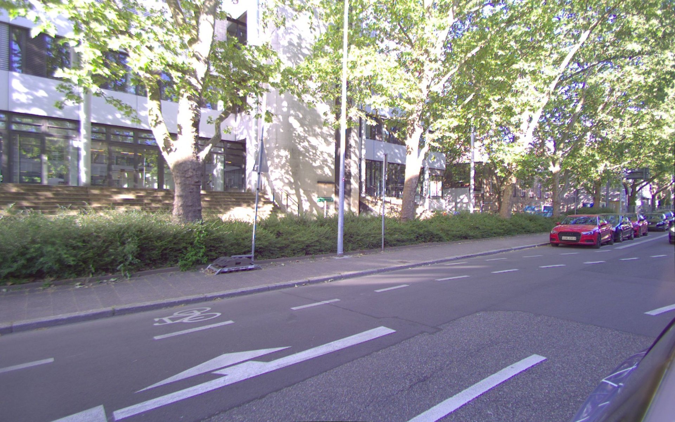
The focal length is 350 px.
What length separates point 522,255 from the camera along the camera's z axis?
12.1 metres

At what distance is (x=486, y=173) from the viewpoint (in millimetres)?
42631

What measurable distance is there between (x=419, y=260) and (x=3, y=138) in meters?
18.4

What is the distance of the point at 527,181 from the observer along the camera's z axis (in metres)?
49.7

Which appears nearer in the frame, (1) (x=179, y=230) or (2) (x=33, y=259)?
(2) (x=33, y=259)

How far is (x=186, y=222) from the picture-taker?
8.15 m

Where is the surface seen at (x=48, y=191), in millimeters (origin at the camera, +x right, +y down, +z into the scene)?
(-10476, -565, 12852)

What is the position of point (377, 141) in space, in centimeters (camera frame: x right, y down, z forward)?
(385, -548, 3047)

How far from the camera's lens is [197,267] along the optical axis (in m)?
7.92

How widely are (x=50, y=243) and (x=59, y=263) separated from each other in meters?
0.43

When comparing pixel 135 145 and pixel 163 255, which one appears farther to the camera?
pixel 135 145

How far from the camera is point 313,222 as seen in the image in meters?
11.3

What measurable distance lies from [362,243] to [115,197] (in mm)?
9843

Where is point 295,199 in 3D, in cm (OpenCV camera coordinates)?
(-179, -35, 1645)

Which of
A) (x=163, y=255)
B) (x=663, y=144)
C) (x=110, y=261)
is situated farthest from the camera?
(x=663, y=144)

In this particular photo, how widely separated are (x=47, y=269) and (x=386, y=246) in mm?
9125

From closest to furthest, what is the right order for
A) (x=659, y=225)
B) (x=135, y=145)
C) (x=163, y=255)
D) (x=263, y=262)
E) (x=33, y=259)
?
(x=33, y=259), (x=163, y=255), (x=263, y=262), (x=135, y=145), (x=659, y=225)

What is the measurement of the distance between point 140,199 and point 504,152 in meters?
17.2

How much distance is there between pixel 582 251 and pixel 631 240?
25.2 feet

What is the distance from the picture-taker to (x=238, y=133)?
858 inches

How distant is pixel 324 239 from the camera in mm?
10799

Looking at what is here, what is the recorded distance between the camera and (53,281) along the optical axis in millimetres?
6302

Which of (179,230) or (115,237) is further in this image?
(179,230)
